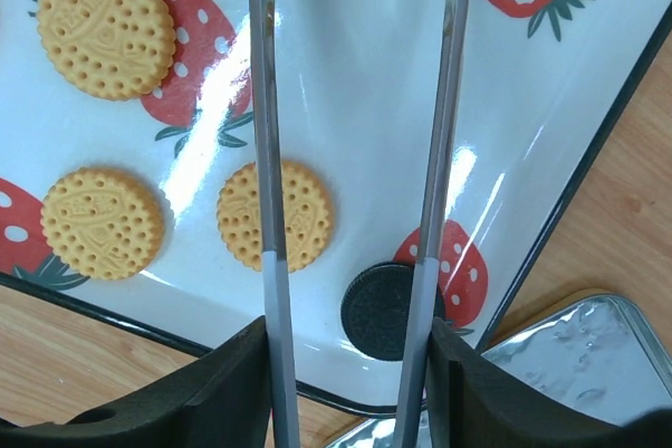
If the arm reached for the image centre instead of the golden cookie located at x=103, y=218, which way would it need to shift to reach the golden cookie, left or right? left
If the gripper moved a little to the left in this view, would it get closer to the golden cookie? yes
